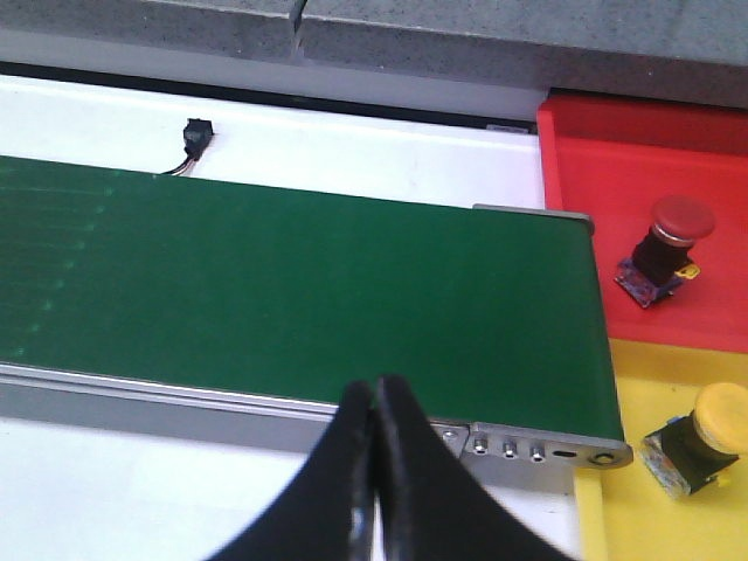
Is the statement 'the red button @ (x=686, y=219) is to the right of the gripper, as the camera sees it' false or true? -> true
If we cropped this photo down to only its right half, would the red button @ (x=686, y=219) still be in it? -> yes
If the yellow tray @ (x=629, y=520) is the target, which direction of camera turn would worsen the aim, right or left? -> left
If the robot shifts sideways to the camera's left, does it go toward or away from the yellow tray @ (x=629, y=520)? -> away from
